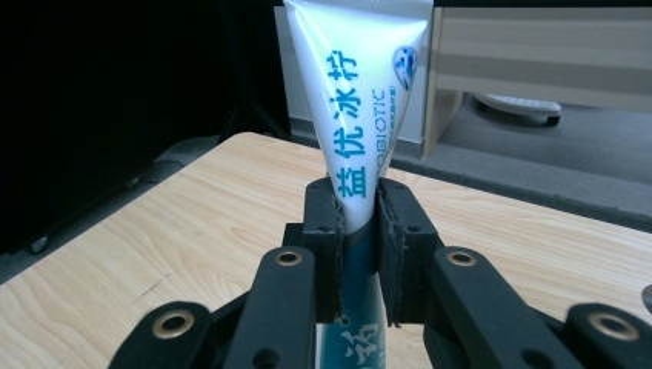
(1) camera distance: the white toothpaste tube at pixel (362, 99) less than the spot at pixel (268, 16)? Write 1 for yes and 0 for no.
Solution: 1
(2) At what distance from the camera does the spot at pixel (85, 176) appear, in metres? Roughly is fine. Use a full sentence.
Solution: In this image, the depth of the spot at pixel (85, 176) is roughly 1.33 m.
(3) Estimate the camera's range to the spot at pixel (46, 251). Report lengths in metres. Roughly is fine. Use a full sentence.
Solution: The z-distance from the camera to the spot at pixel (46, 251) is 1.33 m.
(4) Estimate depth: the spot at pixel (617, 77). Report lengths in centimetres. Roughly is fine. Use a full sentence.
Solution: From where the picture was taken, the spot at pixel (617, 77) is about 104 cm away.
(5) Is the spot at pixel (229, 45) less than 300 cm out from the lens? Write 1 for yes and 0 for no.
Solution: 1
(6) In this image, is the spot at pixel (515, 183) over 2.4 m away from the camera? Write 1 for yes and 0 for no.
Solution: 0
